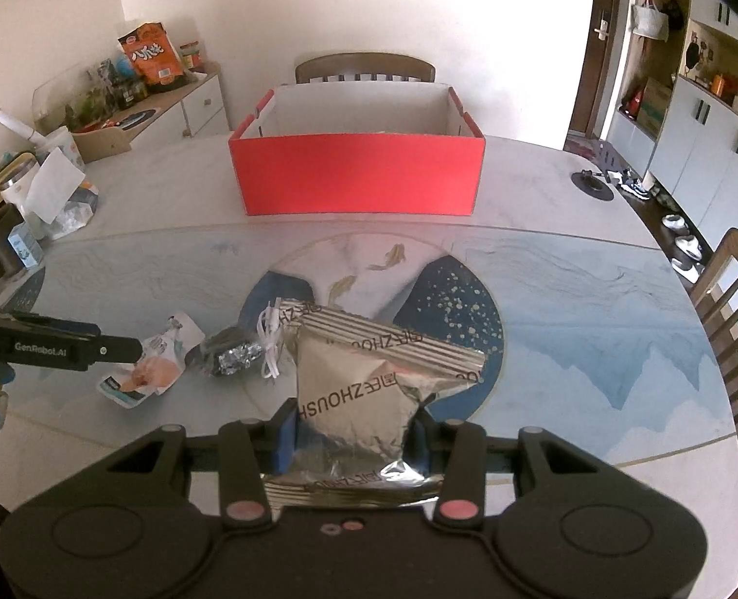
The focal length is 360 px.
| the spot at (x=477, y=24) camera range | 897 mm. |
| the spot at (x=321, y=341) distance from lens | 143 mm. |
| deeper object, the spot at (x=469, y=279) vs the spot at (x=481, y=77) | The spot at (x=481, y=77). |
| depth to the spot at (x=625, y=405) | 263 mm. |
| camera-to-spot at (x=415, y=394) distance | 125 mm. |
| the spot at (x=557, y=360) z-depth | 297 mm. |
